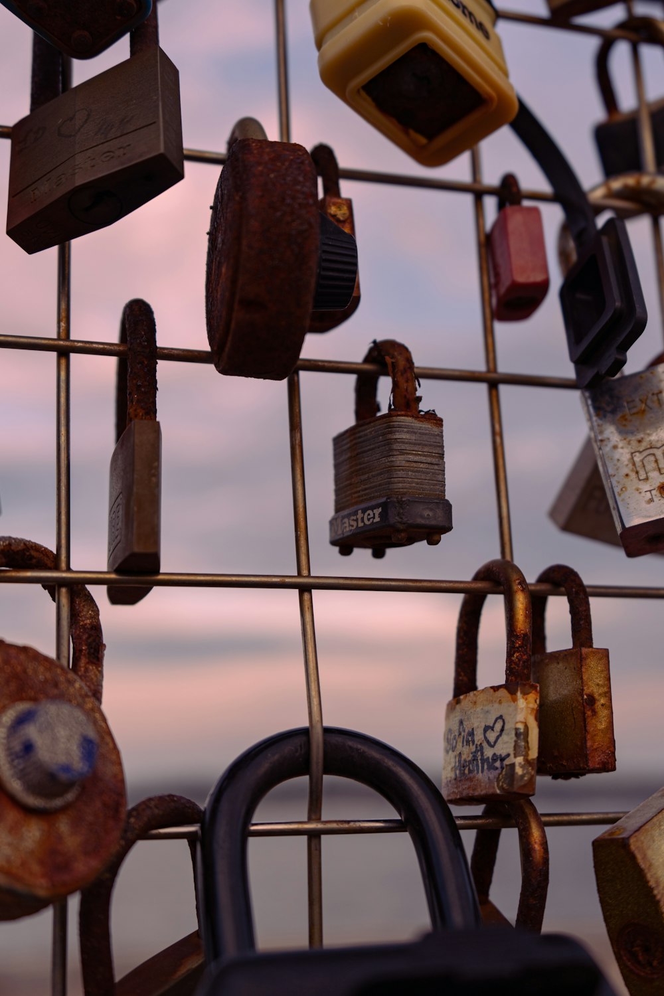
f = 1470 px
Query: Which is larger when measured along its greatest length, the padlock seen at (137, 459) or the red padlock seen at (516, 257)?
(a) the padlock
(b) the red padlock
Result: (a) the padlock
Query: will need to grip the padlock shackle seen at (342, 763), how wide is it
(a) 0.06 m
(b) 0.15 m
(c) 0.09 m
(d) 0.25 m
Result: (a) 0.06 m
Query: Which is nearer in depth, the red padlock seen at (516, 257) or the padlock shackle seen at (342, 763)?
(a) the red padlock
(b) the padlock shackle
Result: (b) the padlock shackle
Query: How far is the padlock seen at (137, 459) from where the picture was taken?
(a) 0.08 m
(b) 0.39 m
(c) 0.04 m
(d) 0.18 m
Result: (b) 0.39 m
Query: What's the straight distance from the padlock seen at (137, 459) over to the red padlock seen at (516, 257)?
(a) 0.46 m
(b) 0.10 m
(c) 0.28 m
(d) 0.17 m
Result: (d) 0.17 m
